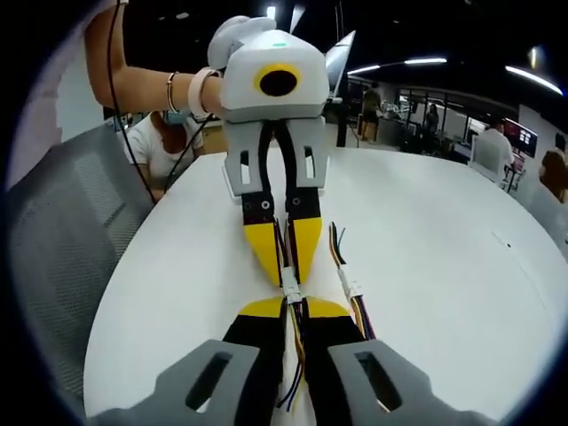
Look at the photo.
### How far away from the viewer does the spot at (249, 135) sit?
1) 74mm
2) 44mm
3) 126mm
3

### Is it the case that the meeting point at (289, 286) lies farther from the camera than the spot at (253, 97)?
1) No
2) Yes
2

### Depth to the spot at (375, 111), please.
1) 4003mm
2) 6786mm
1

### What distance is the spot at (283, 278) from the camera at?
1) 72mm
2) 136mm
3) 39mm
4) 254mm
2

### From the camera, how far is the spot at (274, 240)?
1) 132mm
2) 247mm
1

